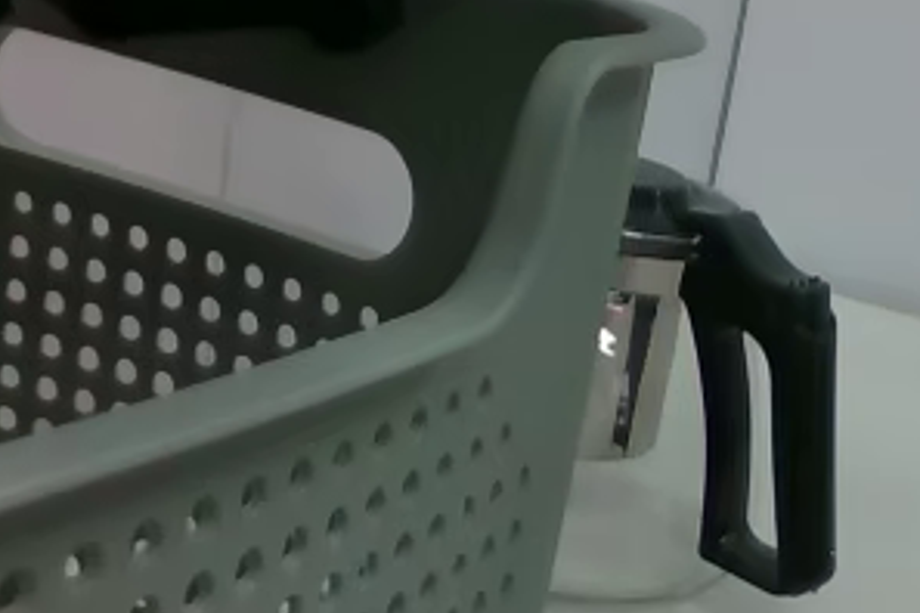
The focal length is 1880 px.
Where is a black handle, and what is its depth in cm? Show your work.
Position in the image: (741, 286)
Opposite edges: (758, 221), (758, 586)
Size in the image = 586 − 221 = 365 px
Actual size ≈ 10.7 cm
Distance from the camera = focal length × actual size ÷ size in the image = 1880 × 10.7 ÷ 365 = 55.1 cm
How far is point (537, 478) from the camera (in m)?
0.325
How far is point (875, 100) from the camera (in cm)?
95.0
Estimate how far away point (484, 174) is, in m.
0.368
